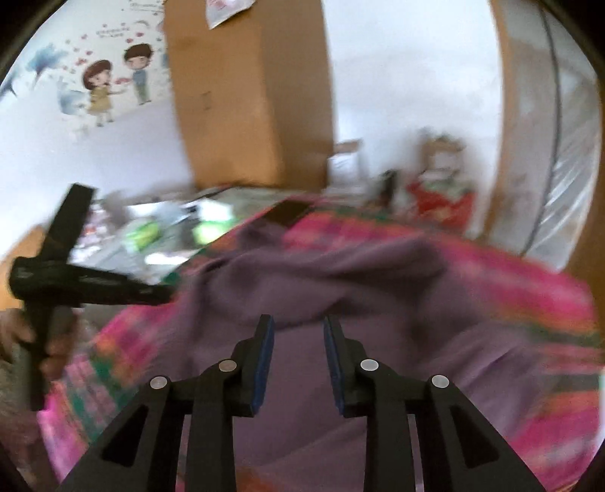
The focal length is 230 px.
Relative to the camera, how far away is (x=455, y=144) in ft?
2.75

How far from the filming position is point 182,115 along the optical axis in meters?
1.09

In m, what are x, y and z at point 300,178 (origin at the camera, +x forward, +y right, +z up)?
(1.139, -0.008, 0.416)

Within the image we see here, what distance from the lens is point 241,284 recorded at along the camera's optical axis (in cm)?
27.1

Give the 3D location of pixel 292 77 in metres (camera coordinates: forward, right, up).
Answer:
(0.825, -0.044, 0.836)

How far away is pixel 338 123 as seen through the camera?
1213 mm

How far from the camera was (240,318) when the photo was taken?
25.2 centimetres

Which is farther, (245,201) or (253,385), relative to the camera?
(245,201)

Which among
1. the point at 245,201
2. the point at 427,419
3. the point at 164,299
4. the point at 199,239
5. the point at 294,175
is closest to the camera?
the point at 427,419

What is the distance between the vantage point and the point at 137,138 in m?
1.00

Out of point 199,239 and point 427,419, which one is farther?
point 199,239

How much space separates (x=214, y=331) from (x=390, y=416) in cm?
23.2

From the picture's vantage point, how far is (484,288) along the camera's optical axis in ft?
0.88

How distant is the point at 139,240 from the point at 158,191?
0.78 m

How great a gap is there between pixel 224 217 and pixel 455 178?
0.97 m

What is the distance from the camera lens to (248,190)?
96.8 centimetres

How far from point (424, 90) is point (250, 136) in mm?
896
